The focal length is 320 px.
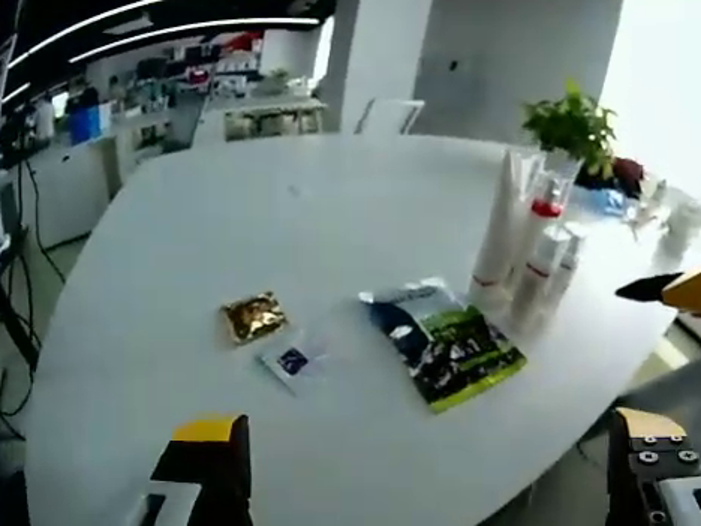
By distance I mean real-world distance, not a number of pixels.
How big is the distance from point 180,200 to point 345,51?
8.114 feet

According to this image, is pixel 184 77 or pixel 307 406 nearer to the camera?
pixel 307 406

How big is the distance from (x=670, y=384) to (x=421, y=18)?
10.317 ft

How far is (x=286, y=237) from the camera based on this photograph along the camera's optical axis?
459mm

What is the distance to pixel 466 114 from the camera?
2731mm

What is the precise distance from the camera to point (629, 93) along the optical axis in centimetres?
136.1

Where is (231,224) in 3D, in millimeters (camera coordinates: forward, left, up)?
(494, 198, 64)

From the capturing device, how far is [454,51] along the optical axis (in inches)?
102.64

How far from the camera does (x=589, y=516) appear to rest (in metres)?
0.14

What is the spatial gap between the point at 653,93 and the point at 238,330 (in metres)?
2.65

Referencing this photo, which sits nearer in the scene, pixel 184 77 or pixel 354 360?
pixel 354 360

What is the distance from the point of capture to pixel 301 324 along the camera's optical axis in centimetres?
31.5

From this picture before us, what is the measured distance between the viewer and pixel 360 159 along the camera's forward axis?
841 millimetres

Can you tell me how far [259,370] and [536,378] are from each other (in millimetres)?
261

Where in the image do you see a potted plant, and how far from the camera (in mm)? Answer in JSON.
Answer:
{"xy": [574, 132], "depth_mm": 772}

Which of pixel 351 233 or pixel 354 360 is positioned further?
pixel 351 233

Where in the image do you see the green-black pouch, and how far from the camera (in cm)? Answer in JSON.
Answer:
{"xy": [451, 346], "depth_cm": 28.7}

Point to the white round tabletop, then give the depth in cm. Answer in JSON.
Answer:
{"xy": [195, 257], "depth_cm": 41.2}

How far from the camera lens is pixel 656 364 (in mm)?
1002

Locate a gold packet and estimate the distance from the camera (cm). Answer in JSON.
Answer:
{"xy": [253, 315], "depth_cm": 32.1}

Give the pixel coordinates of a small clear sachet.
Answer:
(292, 361)

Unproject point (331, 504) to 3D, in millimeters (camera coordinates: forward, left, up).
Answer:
(168, 22, -159)
